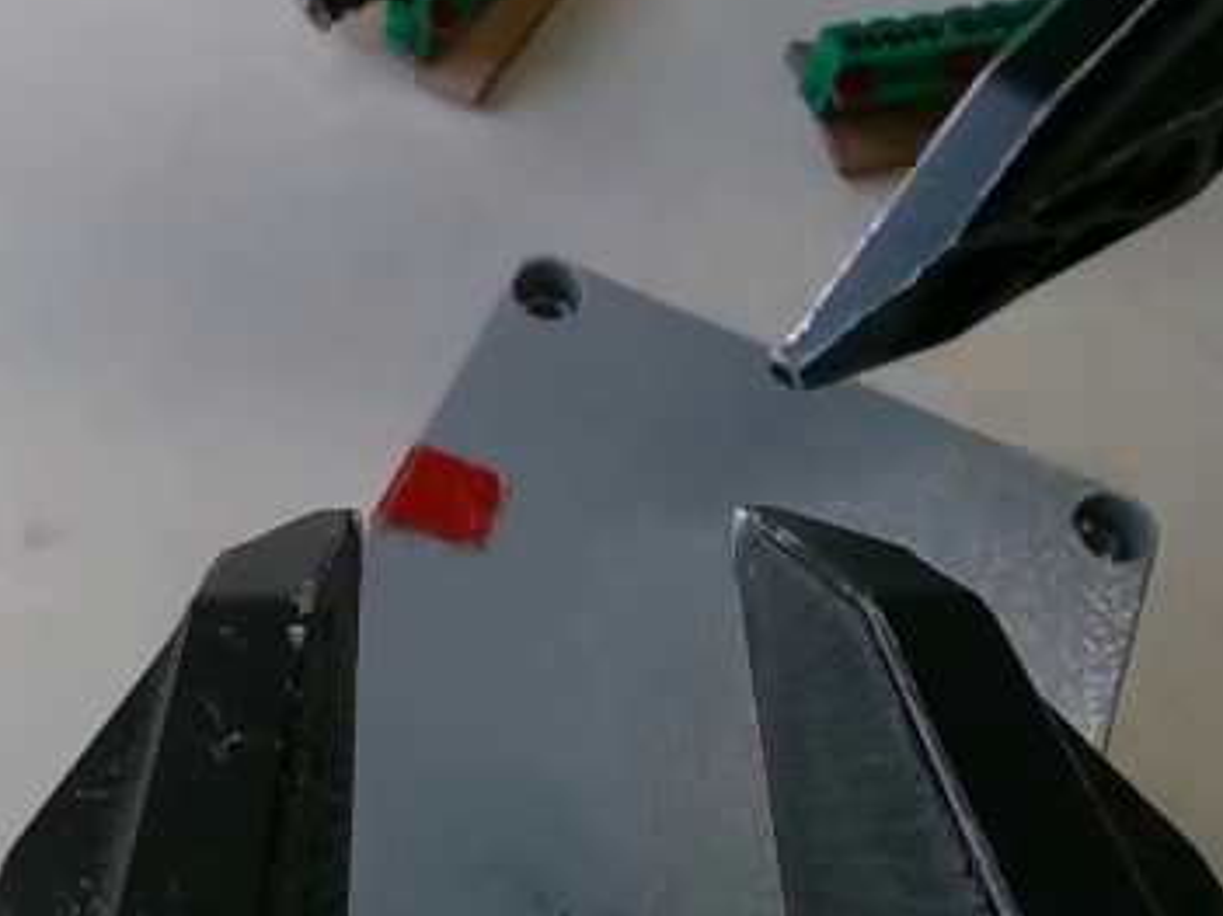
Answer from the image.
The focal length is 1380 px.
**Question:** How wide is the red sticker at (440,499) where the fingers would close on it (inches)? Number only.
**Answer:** 0.4

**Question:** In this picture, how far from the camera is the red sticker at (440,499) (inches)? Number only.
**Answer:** 5.4

